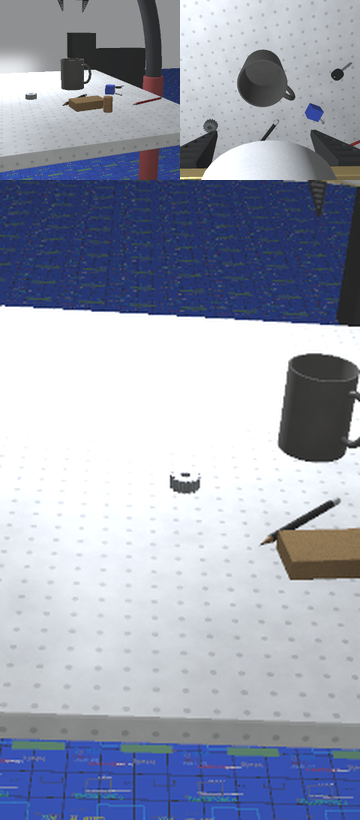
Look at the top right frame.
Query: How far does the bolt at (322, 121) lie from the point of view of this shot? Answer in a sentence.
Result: I'd say 18.0 in.
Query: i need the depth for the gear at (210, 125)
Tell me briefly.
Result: Somewhere near 17.4 in.
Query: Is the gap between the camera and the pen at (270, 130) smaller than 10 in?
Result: No.
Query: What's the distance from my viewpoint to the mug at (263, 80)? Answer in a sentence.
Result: The depth is 16.2 in.
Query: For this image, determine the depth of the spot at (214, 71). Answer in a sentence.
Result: It's 15.9 in away.
